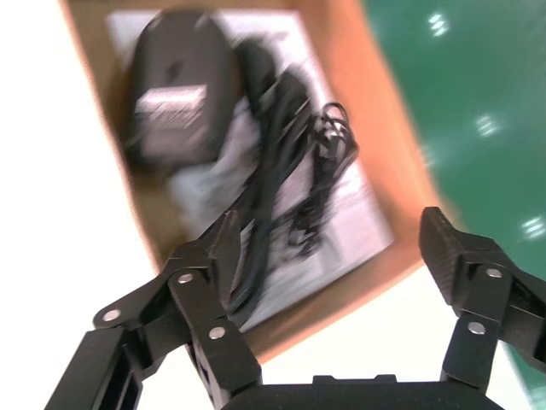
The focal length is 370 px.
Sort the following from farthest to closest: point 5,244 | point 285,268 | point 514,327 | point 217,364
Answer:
1. point 285,268
2. point 5,244
3. point 514,327
4. point 217,364

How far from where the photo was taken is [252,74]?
0.788 feet

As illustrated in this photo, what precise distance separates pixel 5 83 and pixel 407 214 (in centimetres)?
27.7

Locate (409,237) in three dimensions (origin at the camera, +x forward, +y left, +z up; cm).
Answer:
(29.8, -11.3, -2.7)

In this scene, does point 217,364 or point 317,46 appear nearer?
point 217,364

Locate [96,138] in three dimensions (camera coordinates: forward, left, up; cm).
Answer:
(22.7, 10.2, 3.8)

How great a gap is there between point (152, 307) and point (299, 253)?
164 millimetres

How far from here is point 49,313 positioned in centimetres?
19.3

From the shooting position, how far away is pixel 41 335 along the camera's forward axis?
19.0 centimetres

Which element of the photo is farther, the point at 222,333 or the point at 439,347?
the point at 439,347

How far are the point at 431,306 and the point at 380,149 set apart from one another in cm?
13.9

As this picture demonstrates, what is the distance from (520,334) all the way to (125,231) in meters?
0.20

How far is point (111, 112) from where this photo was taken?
0.745 feet

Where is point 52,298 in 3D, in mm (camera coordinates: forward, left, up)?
(196, 110, -47)

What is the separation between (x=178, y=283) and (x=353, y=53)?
0.804ft

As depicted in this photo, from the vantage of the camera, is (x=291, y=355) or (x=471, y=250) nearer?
(x=471, y=250)

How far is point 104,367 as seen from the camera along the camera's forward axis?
0.08 metres

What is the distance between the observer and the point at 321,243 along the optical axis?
269 mm

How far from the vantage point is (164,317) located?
103 mm

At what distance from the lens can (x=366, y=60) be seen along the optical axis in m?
0.28

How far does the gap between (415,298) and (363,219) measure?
80mm

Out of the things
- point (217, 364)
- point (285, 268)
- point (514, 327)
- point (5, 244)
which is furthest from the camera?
point (285, 268)

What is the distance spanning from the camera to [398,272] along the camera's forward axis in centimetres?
27.2
